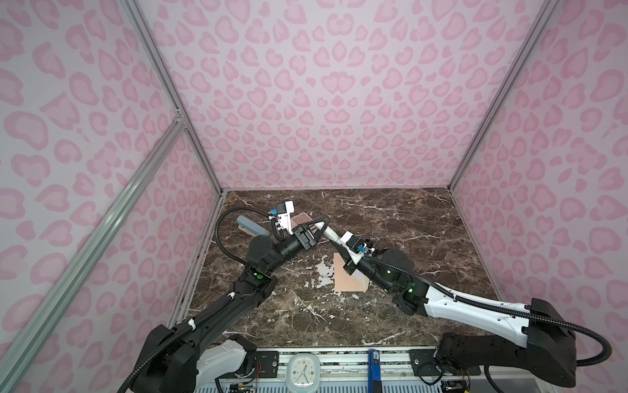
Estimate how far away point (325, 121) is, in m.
1.001
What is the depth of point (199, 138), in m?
1.046
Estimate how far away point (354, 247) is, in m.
0.554
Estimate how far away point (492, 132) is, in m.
0.984
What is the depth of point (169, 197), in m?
0.906
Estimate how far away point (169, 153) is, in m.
0.944
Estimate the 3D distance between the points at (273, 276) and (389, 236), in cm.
59.9
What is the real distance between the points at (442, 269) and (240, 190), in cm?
97.8
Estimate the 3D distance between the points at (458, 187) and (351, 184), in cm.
53.9
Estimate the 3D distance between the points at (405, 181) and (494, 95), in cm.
49.3
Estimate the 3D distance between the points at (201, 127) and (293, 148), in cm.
38.2
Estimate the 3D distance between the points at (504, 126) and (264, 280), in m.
1.008
